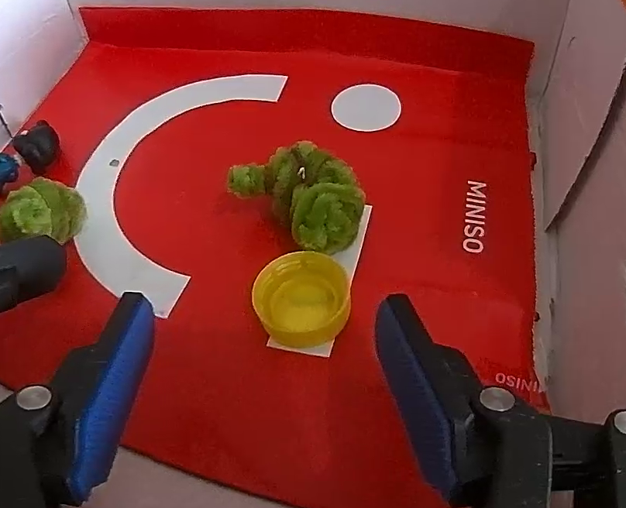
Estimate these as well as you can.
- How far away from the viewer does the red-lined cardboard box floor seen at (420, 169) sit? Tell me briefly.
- I'd estimate 190 millimeters.
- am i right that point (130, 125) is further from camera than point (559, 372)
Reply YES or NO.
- YES
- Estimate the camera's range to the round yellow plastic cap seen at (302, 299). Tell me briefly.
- 153 millimeters or so.
